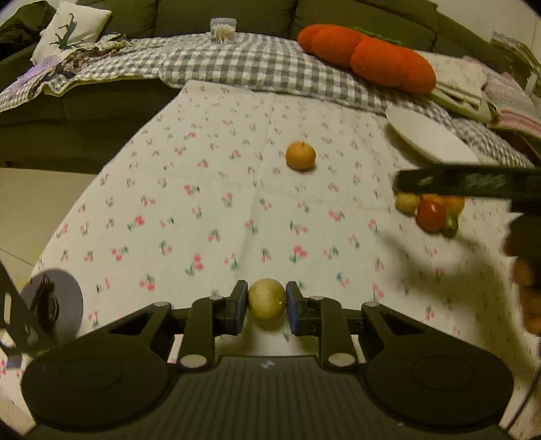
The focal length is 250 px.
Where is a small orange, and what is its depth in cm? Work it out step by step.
Location: (299, 153)
Endpoints: (285, 154), (315, 158)
Apparent size = sqrt((315 - 285)^2 + (158 - 154)^2) = 30 px
True size: about 3.5 cm
Depth = focal length * true size / apparent size = 250 * 3.5 / 30 = 29.2 cm
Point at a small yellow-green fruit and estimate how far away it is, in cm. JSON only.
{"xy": [406, 203], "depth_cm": 25.7}
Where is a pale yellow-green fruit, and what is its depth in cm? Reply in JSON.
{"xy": [265, 293], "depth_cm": 14.0}
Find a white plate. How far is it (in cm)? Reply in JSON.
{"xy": [423, 133], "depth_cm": 41.9}
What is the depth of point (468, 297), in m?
0.194
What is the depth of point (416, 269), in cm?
21.4
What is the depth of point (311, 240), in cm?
22.6
